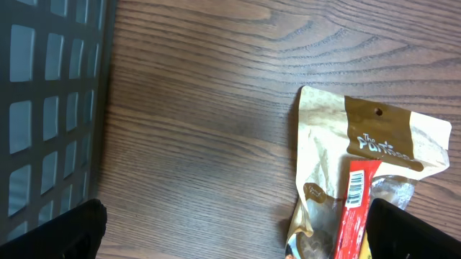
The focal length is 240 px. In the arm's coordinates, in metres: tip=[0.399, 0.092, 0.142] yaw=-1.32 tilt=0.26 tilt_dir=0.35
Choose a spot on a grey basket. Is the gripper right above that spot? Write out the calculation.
Grey basket: at (43, 108)
Spot straight below the gripper: (234, 134)
Gap right in the image ~ -0.109 m
Gap up in the image ~ 0.037 m
Image right, in the arm's axes = (cos(yaw), sin(yaw)) = (cos(-1.32), sin(-1.32)) = (0.248, -0.969)
Image up, in the arm's axes = (-sin(yaw), cos(yaw)) = (0.969, 0.248)
Move = gap right * image right + gap up * image up = -0.109 * (0.248, -0.969) + 0.037 * (0.969, 0.248) = (0.009, 0.115) m
New position = tip + move = (0.399, 0.092) + (0.009, 0.115) = (0.408, 0.207) m
Distance to move = sqrt(0.009**2 + 0.115**2) = 0.115 m
Lined up (within 0.02 m)? 0.115 >= 0.02, so no
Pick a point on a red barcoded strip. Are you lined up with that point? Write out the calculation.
Red barcoded strip: at (354, 208)
Spot straight below the gripper: (234, 134)
Gap right in the image ~ 0.050 m
Gap up in the image ~ 0.004 m
Image right, in the arm's axes = (cos(yaw), sin(yaw)) = (cos(-1.32), sin(-1.32)) = (0.248, -0.969)
Image up, in the arm's axes = (-sin(yaw), cos(yaw)) = (0.969, 0.248)
Move = gap right * image right + gap up * image up = 0.050 * (0.248, -0.969) + 0.004 * (0.969, 0.248) = (0.016, -0.047) m
New position = tip + move = (0.399, 0.092) + (0.016, -0.047) = (0.415, 0.045) m
Distance to move = sqrt(0.016**2 + (-0.047)**2) = 0.050 m
Lined up (within 0.02 m)? 0.050 >= 0.02, so no
